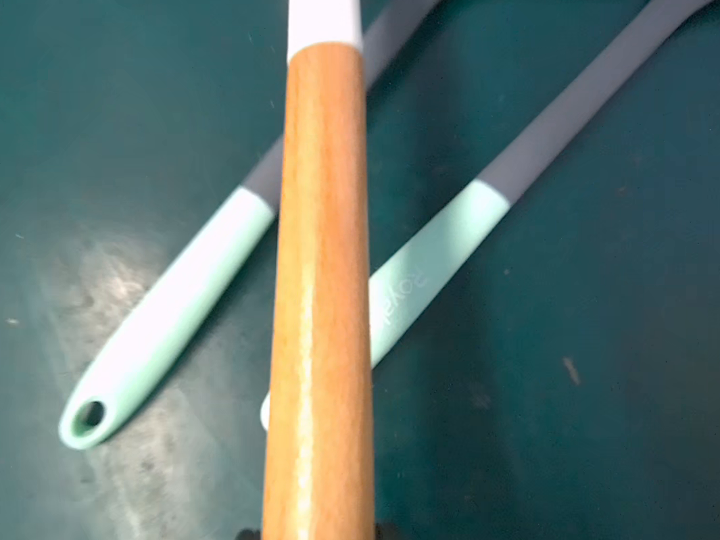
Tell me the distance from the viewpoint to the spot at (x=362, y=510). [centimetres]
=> 8 centimetres
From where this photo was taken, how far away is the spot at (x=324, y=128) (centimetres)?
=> 10 centimetres
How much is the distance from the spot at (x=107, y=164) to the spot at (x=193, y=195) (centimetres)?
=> 4 centimetres
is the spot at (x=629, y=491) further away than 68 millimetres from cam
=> Yes
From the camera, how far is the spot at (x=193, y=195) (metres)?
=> 0.17 metres
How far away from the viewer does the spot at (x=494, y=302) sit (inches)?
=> 7 inches
